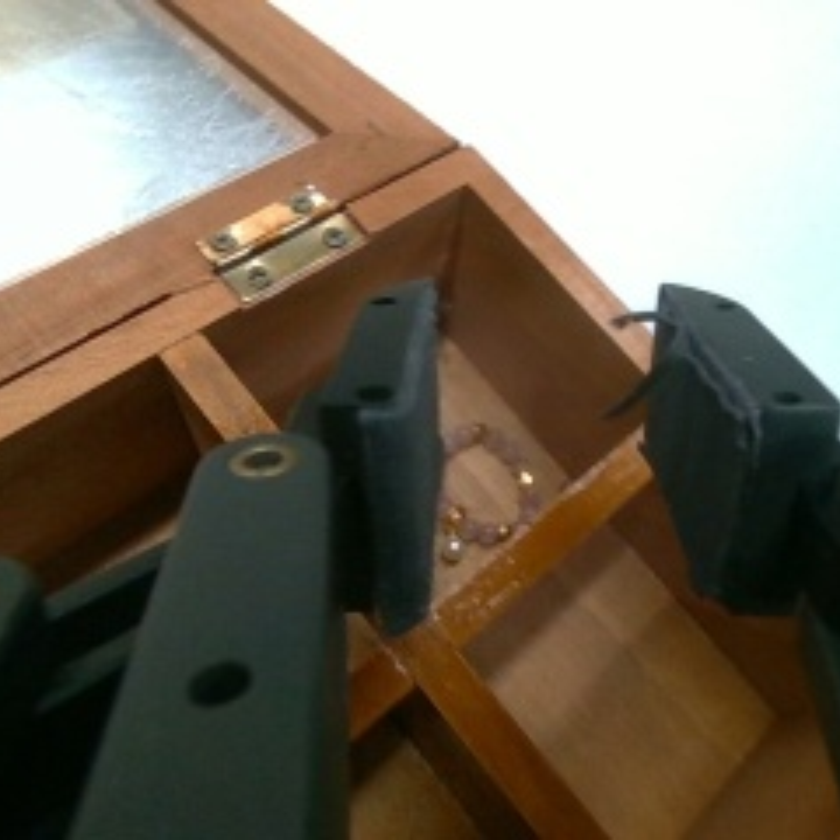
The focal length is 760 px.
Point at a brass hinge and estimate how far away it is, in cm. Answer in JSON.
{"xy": [274, 243], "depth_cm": 13.0}
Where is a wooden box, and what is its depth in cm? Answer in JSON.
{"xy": [582, 708], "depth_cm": 15.5}
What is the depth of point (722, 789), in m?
0.154
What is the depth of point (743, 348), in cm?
8.9
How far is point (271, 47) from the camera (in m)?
0.161
